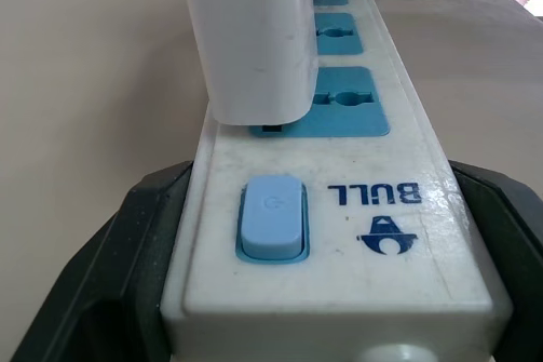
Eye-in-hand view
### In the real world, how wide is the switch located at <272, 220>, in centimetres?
about 1.2 centimetres

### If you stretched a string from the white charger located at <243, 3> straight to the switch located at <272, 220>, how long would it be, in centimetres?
about 3.9 centimetres

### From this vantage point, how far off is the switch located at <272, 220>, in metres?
about 0.075 metres

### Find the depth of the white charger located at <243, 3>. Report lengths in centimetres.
about 7.7 centimetres

